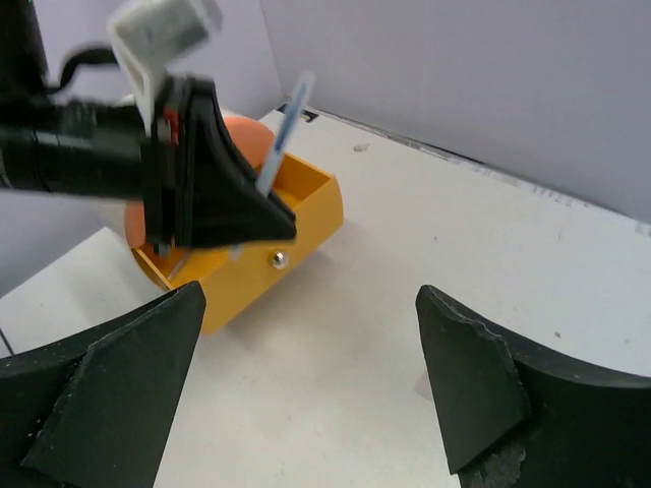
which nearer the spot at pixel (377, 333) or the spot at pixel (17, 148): the spot at pixel (17, 148)
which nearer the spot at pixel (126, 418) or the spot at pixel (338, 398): the spot at pixel (126, 418)
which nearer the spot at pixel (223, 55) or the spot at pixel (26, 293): the spot at pixel (26, 293)
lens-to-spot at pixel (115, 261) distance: 26 inches
